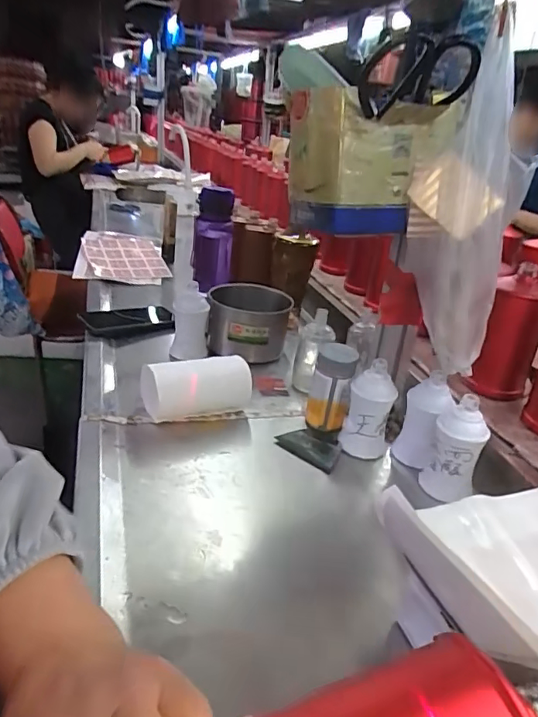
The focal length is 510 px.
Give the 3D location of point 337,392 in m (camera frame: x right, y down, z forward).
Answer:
(0.087, 0.043, 0.647)

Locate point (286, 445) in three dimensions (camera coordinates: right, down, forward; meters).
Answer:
(0.021, 0.107, 0.630)

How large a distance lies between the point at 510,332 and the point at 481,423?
231 mm

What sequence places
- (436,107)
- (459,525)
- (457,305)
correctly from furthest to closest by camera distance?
(457,305) > (436,107) > (459,525)

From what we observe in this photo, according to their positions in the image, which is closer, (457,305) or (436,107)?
(436,107)

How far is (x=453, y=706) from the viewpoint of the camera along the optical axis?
0.732 ft

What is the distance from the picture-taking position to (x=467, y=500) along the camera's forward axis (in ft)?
1.491

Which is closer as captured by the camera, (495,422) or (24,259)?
(495,422)

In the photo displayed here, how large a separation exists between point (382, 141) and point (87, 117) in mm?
2165

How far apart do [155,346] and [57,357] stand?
1.422 meters

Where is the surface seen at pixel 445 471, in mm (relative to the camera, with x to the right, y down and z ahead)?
(196, 125, 565)

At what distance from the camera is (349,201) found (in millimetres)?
508

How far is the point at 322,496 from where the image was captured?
0.616 meters

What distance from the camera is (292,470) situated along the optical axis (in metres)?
0.620

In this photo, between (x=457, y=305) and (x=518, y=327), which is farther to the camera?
(x=518, y=327)

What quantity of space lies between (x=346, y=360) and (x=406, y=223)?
0.184 m

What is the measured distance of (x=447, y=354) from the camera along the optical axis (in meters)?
0.521

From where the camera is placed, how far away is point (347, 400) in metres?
0.644

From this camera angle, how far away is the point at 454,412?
1.774ft

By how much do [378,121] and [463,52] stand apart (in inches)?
4.43

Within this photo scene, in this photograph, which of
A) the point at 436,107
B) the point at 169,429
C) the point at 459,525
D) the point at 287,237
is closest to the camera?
the point at 459,525

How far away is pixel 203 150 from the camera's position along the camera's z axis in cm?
252.9

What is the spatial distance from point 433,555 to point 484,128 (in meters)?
0.403
